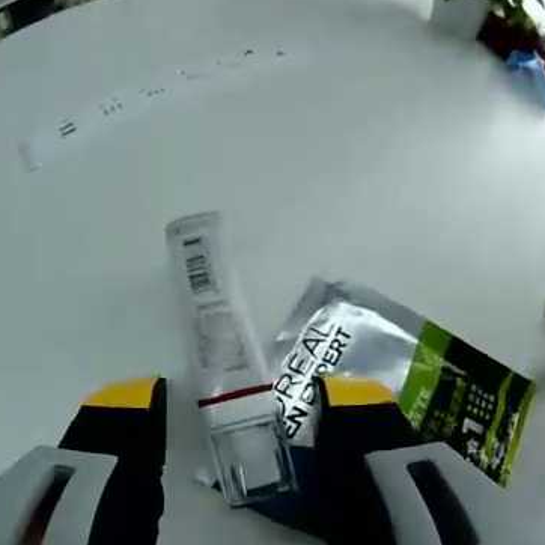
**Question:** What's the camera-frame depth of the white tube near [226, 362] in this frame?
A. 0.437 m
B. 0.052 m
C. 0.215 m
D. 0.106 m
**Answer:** D

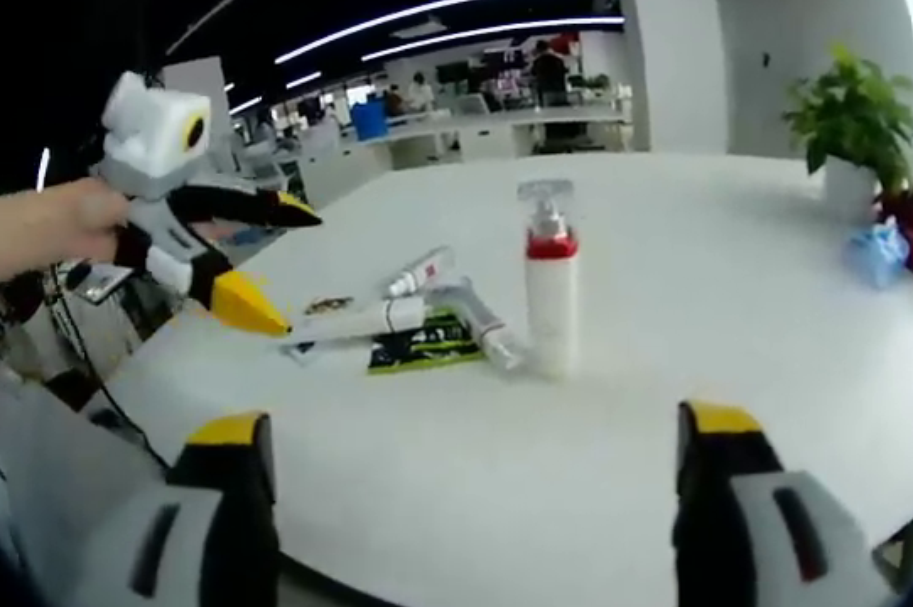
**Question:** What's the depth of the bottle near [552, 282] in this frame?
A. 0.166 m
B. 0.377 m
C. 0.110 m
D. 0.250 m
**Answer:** D

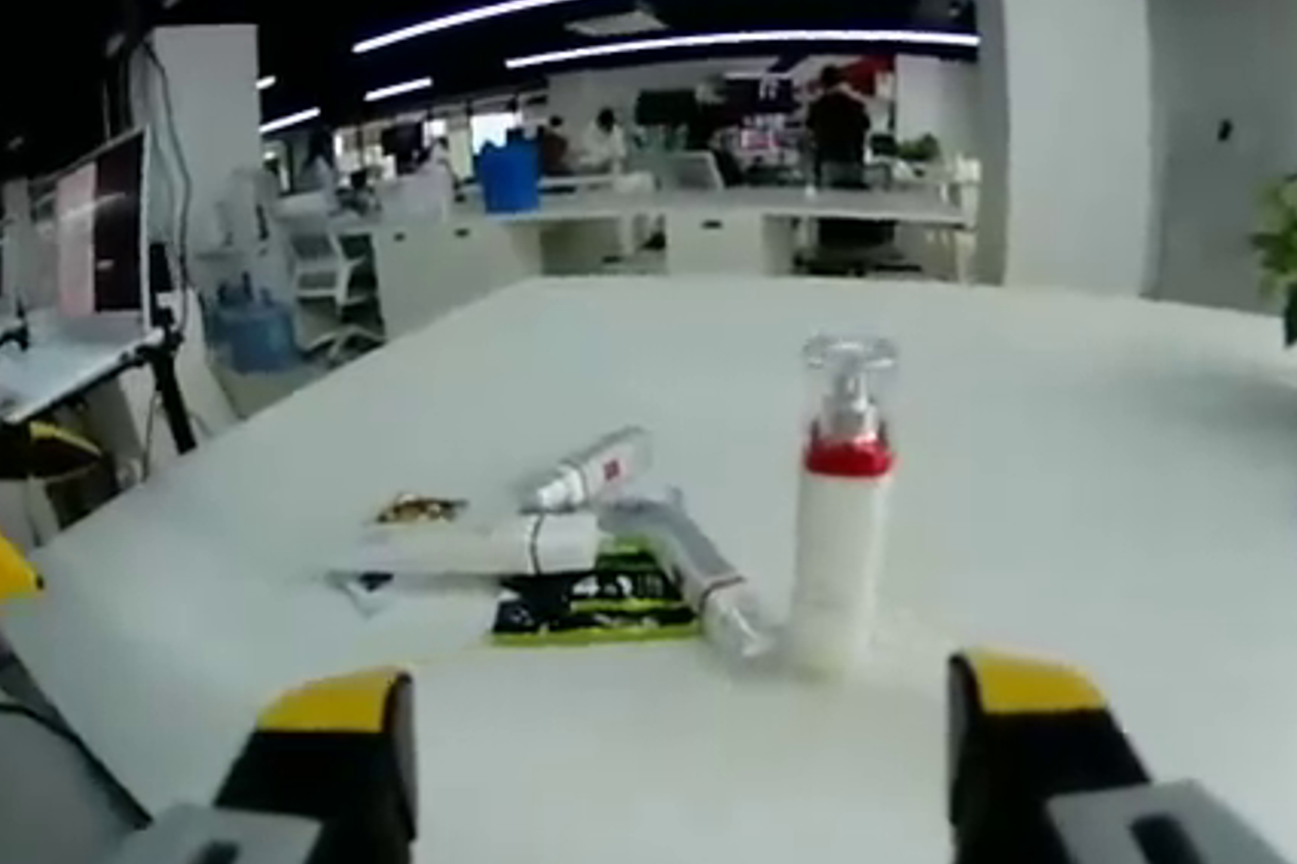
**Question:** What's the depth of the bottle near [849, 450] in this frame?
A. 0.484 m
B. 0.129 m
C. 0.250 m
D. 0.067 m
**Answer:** C

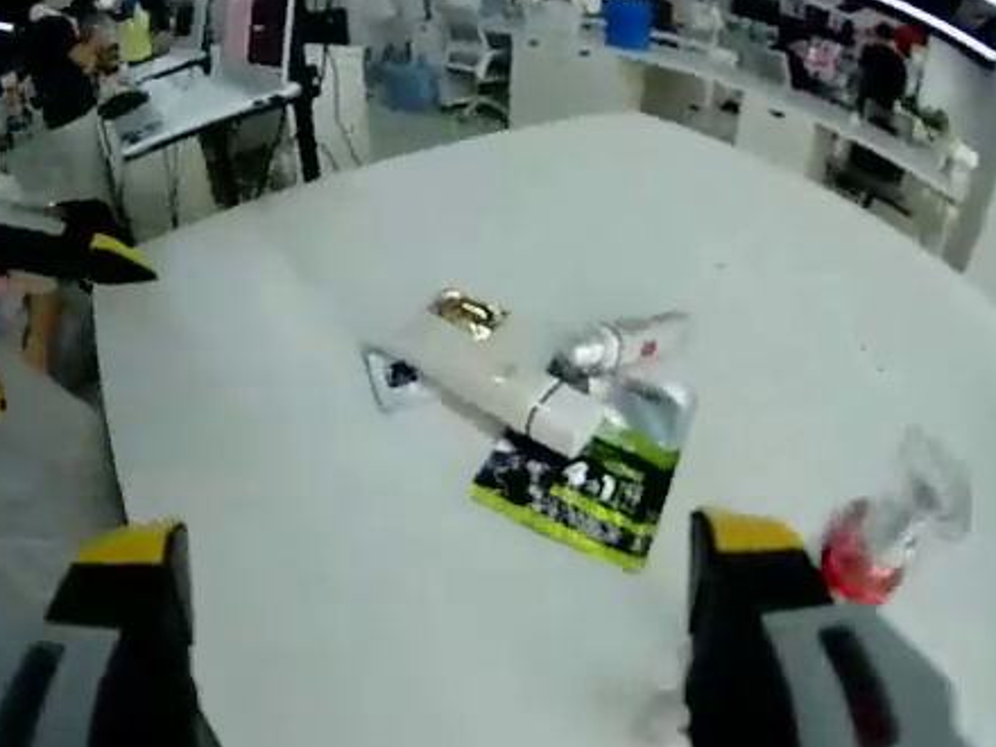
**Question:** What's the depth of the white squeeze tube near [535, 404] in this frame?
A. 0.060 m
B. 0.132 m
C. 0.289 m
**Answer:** C

